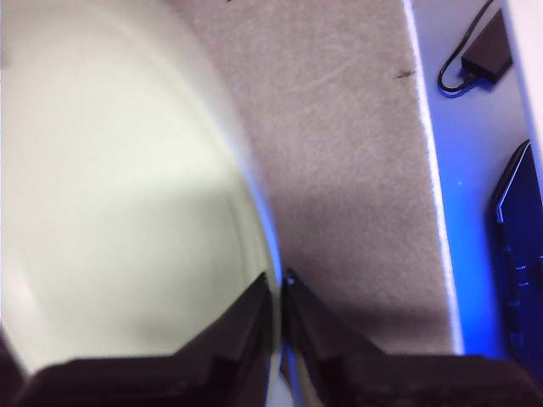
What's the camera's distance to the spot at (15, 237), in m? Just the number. 0.184
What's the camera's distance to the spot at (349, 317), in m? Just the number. 0.220
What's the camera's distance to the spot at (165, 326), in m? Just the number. 0.174
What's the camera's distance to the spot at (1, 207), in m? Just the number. 0.179
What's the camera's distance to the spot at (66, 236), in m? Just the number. 0.179
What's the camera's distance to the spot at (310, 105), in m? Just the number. 0.234
